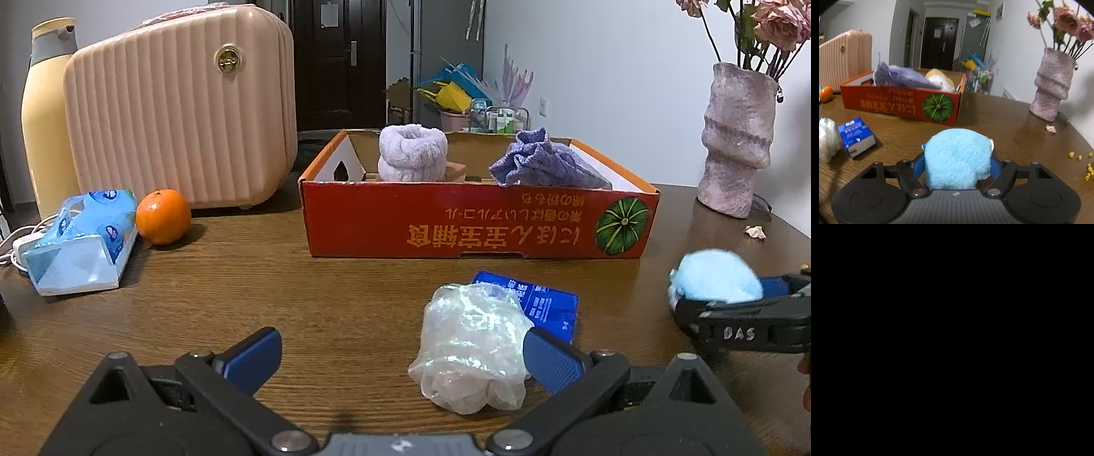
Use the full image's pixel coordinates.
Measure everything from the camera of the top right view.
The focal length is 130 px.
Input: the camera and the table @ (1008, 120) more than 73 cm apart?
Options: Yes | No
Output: No
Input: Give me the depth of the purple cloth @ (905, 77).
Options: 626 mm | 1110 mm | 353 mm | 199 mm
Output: 199 mm
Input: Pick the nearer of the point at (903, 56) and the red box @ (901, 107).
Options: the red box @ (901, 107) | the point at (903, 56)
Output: the red box @ (901, 107)
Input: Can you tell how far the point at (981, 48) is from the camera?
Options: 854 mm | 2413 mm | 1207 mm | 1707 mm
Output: 2413 mm
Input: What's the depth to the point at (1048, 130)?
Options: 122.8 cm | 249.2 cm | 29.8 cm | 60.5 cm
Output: 29.8 cm
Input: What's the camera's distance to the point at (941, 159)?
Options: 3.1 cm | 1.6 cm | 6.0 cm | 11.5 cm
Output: 11.5 cm
